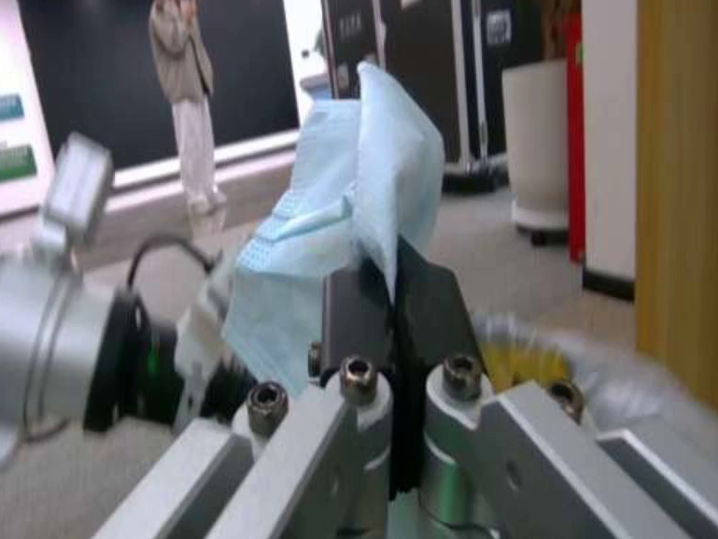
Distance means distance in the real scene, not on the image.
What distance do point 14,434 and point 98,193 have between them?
11.0 cm

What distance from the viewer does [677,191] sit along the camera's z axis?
43.1cm

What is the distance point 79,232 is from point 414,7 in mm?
2484

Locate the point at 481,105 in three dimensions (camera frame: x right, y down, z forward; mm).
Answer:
(610, -618, 2281)

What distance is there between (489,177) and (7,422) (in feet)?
7.72

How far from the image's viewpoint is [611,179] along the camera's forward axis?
117.0cm

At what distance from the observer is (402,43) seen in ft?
8.55

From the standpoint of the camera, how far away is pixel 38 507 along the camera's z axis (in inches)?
34.20

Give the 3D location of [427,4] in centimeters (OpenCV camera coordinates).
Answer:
(35.4, -104.0, 236.0)

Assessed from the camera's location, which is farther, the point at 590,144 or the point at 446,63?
the point at 446,63

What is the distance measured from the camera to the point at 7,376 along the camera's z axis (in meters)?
0.23

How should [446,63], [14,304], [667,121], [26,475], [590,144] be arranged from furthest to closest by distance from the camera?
[446,63] > [590,144] > [26,475] > [667,121] > [14,304]

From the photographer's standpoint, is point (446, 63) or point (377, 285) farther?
point (446, 63)

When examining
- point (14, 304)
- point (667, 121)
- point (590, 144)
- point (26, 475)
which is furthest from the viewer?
point (590, 144)

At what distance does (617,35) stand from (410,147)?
3.862 feet

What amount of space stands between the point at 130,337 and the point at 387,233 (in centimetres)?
20.7

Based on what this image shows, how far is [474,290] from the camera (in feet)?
4.72

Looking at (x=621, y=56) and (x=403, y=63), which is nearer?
(x=621, y=56)

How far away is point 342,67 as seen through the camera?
3.33 m

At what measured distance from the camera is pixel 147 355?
27.3 cm

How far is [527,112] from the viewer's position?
155.8 centimetres

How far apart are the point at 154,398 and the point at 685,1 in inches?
19.01

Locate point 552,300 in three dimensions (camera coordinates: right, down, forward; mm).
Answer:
(536, 64, 1282)
